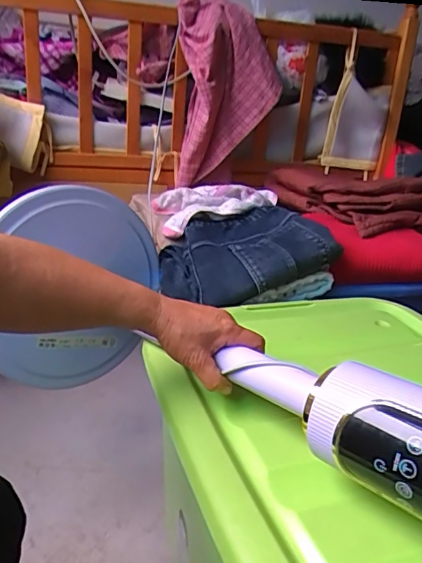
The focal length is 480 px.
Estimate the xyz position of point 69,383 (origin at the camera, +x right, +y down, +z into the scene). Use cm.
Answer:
(-23.9, 17.3, 82.5)

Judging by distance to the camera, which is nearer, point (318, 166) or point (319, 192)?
point (319, 192)

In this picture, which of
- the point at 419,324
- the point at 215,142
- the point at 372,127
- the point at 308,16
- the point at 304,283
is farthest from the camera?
the point at 372,127

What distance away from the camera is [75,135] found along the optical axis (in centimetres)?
106.7

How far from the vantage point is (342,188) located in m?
1.014

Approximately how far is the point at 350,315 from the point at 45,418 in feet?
2.215

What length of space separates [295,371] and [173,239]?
0.507 m

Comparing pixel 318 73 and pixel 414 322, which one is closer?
pixel 414 322

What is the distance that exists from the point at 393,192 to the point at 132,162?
0.568 m

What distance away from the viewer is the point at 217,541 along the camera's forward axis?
0.394m

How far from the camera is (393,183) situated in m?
1.025

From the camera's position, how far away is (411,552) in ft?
1.240

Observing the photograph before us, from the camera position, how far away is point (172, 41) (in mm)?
983

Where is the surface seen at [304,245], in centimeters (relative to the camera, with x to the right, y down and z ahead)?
(15.6, -6.0, 81.1)

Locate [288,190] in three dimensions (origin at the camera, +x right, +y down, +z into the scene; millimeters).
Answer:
(178, -207, 1104)

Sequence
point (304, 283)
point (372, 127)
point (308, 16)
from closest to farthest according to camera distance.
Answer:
point (304, 283), point (308, 16), point (372, 127)

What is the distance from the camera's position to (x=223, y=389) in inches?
20.13

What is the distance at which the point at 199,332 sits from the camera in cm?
49.3

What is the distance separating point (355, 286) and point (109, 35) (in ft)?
2.374

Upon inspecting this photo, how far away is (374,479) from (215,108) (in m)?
0.837

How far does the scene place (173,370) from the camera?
572 millimetres

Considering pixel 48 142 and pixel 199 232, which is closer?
pixel 199 232

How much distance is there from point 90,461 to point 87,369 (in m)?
0.220
